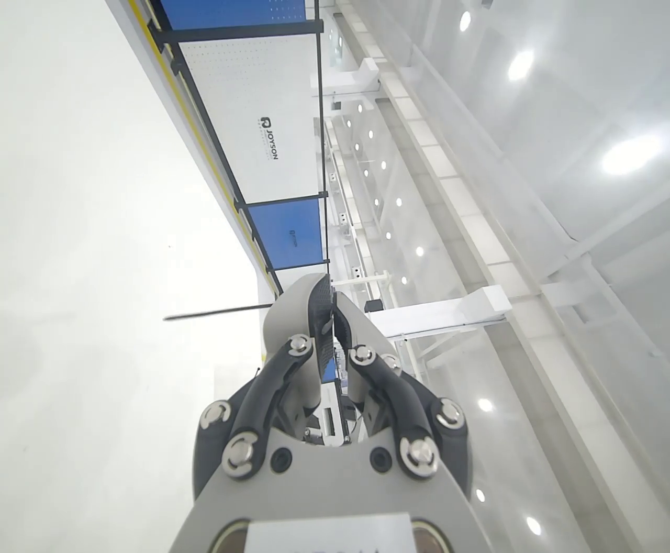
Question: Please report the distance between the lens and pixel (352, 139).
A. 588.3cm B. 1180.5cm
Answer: A. 588.3cm

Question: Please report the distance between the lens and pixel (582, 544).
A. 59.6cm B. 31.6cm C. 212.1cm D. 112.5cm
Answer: C. 212.1cm

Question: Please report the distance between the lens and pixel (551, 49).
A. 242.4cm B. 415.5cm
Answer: A. 242.4cm

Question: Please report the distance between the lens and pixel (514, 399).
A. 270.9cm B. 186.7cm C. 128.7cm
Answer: A. 270.9cm

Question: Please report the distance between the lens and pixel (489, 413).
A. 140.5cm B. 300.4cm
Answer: B. 300.4cm

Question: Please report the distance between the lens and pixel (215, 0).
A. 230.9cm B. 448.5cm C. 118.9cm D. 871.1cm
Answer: C. 118.9cm

